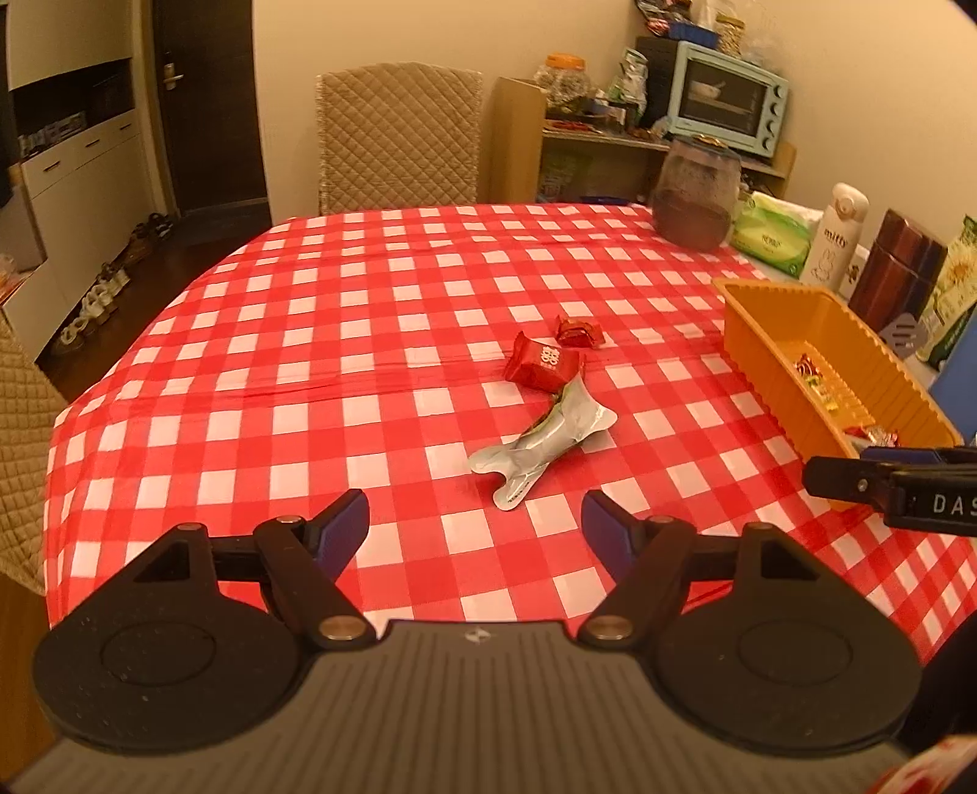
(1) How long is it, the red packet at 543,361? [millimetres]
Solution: My estimate is 55 mm.
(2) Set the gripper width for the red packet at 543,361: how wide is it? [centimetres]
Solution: That'd be about 4 cm.
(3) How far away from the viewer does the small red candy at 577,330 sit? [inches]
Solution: About 16 in from the camera.
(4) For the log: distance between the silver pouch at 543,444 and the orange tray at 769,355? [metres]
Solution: Somewhere around 0.22 m.
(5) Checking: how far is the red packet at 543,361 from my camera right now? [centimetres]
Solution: Close to 35 cm.
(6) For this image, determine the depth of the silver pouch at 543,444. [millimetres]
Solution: Depth: 293 mm.
